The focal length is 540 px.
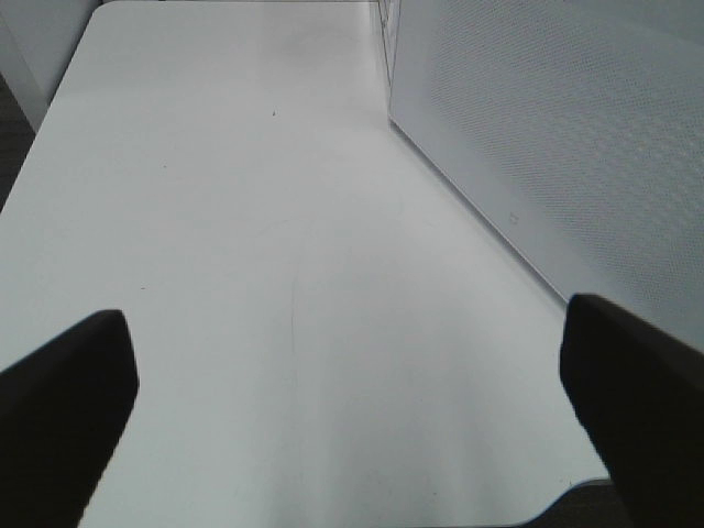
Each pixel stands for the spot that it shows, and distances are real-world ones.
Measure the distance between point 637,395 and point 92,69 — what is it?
0.653 meters

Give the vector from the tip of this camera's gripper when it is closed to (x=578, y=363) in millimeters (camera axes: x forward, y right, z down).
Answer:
(-4, 49, -5)

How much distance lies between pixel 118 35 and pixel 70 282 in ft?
1.186

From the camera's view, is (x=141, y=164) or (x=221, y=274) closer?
(x=221, y=274)

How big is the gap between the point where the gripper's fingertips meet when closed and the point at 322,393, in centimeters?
26.8

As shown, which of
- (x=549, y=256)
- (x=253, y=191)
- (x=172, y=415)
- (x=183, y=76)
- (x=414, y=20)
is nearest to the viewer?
(x=172, y=415)

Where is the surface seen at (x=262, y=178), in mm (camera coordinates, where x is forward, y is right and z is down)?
(509, -82, -58)

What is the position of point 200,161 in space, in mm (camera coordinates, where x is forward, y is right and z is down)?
(522, -143, -76)

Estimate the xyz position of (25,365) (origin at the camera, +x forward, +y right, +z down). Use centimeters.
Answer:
(9.2, -5.5, 2.1)

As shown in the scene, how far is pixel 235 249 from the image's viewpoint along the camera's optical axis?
0.455 metres

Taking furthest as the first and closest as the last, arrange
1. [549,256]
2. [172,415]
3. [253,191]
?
[253,191] > [549,256] > [172,415]

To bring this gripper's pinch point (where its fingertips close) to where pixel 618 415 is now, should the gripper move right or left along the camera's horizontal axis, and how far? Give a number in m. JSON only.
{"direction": "right", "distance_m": 0.051}

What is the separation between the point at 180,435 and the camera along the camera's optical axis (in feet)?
1.174

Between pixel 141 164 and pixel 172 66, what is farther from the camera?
pixel 172 66

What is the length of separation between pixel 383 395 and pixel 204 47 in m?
0.470

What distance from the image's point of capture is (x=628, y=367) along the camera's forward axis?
99 mm

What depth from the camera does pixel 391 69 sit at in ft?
1.786

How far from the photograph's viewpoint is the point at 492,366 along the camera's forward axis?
0.392 m

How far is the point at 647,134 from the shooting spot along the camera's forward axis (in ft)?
0.967

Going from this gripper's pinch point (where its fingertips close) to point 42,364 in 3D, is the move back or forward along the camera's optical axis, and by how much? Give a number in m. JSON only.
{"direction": "back", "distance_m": 0.028}

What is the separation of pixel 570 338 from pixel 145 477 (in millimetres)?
309

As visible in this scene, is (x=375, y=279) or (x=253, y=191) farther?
(x=253, y=191)

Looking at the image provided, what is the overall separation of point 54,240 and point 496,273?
368 millimetres

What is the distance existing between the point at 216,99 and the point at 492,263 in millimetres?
338

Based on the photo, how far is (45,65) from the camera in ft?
1.873

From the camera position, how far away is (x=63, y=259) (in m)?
0.446

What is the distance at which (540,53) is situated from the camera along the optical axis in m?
0.341
